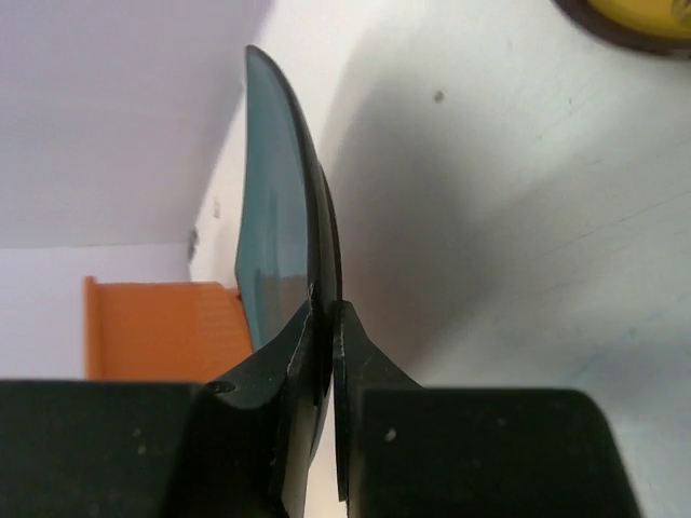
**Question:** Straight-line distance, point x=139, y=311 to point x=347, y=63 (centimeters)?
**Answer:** approximately 31 cm

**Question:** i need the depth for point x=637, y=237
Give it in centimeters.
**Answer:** approximately 14 cm

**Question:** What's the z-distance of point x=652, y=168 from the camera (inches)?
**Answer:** approximately 5 in

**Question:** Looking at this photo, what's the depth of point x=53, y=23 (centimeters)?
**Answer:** approximately 39 cm

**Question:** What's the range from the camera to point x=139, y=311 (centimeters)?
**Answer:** approximately 42 cm

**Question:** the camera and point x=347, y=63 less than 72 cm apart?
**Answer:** yes

